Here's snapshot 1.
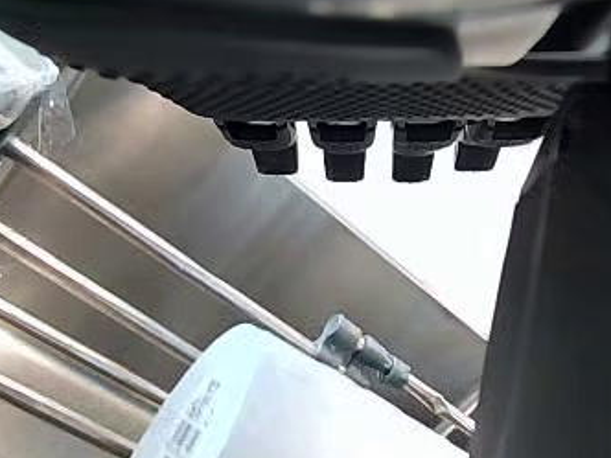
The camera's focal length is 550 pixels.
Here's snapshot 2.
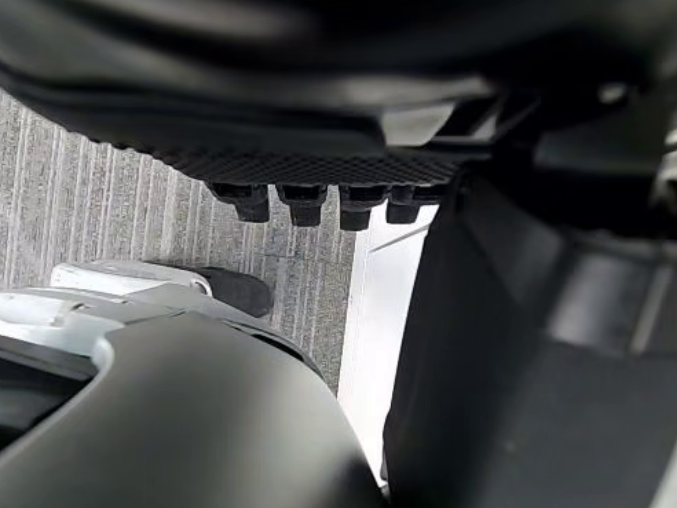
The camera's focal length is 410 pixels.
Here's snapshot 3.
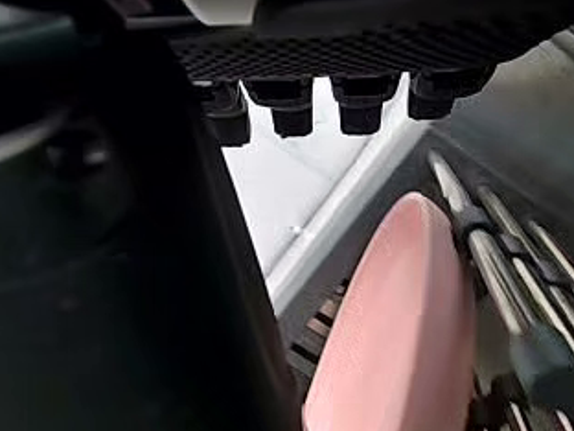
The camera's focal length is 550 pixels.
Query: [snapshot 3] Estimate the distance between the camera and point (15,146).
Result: 47 mm.
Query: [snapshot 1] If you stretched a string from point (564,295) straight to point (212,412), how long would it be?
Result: 96 mm.
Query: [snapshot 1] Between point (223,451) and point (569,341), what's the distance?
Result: 82 mm.
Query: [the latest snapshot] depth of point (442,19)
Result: 66 mm.
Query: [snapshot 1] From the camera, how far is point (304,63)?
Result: 53 mm.
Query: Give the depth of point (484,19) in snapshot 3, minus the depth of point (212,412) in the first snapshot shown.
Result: -60 mm.
